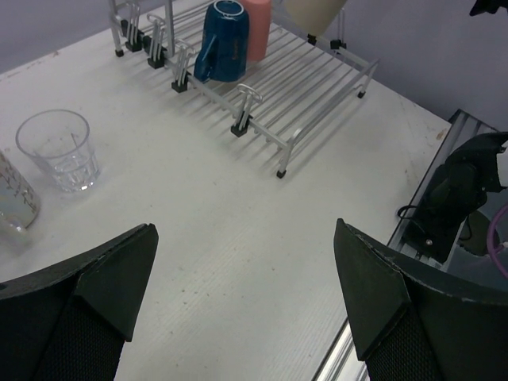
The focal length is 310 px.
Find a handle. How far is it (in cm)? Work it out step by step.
Position in the image: (203, 67)
Opposite edges: (199, 79), (216, 35)
Size in pixels = √((216 − 199)² + (79 − 35)²) = 47 px
Physical size ≈ 7.4 cm
Depth = focal length × physical size / size in pixels = 310 × 7.4 / 47 = 48.8 cm
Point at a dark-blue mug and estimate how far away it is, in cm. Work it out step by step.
Position in the image: (221, 61)
Opposite edges: (203, 39), (247, 43)
Size in pixels = √((247 − 203)² + (43 − 39)²) = 44 px
Physical size ≈ 7.1 cm
Depth = focal length × physical size / size in pixels = 310 × 7.1 / 44 = 50.0 cm
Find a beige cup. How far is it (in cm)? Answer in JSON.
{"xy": [313, 15], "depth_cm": 49.2}
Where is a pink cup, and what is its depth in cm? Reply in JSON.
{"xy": [259, 32], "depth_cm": 54.6}
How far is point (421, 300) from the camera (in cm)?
7.5
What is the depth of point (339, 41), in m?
0.62
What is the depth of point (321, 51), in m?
0.73
